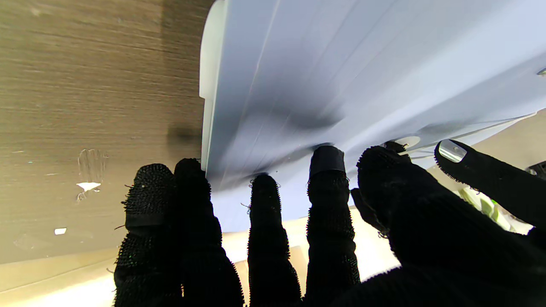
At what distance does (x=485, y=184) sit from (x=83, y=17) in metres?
0.205

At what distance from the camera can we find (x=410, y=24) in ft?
0.240

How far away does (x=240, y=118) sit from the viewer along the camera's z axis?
0.094 m

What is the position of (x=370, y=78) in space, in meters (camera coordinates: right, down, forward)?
(0.039, -0.029, 0.090)

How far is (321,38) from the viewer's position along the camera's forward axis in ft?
0.233

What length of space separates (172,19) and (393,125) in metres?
0.116

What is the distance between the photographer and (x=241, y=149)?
0.371 feet

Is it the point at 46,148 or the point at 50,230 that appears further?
the point at 50,230

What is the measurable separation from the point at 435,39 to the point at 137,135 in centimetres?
13.7

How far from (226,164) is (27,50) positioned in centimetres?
8.3

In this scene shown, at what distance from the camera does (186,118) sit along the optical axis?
0.117 m

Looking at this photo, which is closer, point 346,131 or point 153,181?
point 153,181

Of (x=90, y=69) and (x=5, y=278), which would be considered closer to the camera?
(x=90, y=69)

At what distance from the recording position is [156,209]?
0.086m

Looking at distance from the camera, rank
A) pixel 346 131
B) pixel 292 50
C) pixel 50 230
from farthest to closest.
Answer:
pixel 50 230, pixel 346 131, pixel 292 50

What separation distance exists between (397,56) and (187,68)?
7.8cm

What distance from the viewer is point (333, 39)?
0.236ft

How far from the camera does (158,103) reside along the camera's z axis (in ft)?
0.339

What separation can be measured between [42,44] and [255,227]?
107 mm

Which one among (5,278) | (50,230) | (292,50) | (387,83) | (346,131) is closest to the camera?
(292,50)

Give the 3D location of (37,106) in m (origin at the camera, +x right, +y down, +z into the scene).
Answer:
(-0.091, -0.018, 0.090)

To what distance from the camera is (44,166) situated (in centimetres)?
12.8

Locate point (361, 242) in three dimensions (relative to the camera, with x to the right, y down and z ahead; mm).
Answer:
(228, 220, 572)
